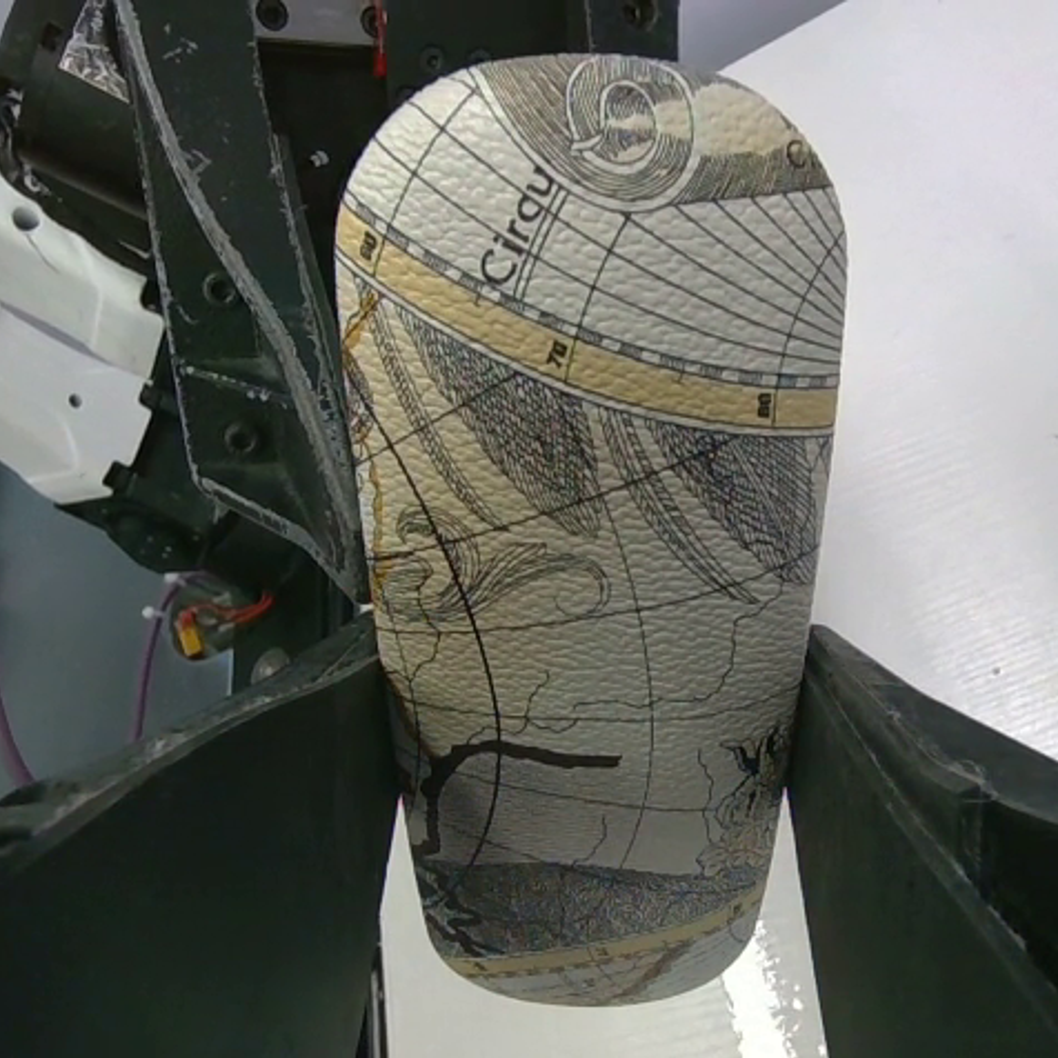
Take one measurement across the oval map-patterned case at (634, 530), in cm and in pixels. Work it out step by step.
Physical size ≈ 5.7 cm
Edges: (367, 530), (819, 530)
Size in pixels = 819 - 367 = 452 px
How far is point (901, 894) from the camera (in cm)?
8.5
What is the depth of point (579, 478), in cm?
10.3
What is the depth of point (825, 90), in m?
0.543
